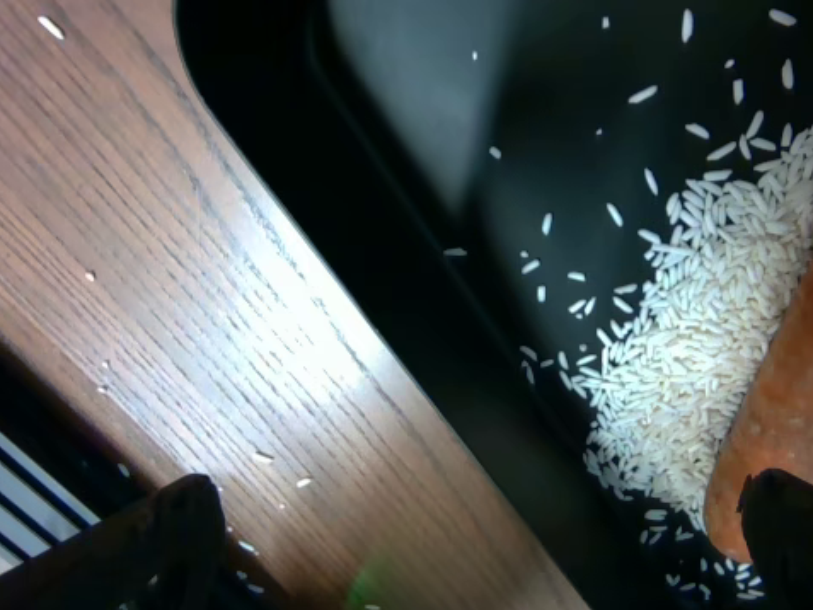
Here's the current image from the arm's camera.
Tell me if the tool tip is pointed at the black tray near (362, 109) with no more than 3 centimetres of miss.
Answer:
no
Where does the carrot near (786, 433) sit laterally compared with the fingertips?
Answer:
8.3 centimetres right
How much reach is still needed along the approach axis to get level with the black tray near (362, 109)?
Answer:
approximately 8.3 centimetres
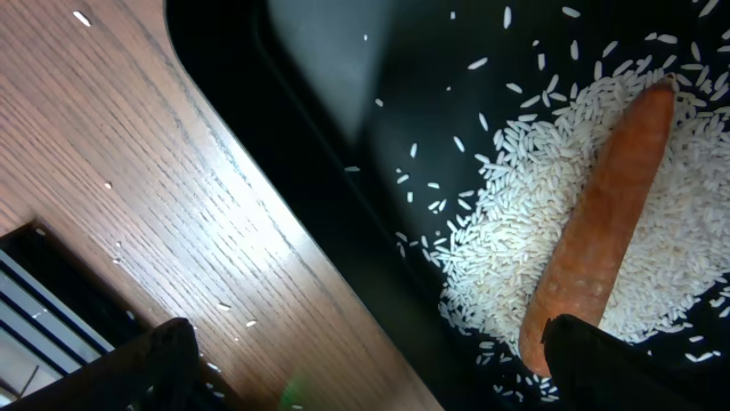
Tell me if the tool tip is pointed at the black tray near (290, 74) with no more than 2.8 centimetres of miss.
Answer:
no
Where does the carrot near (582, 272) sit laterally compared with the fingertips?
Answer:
8.4 centimetres right
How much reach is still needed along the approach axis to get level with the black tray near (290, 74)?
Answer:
approximately 8.3 centimetres
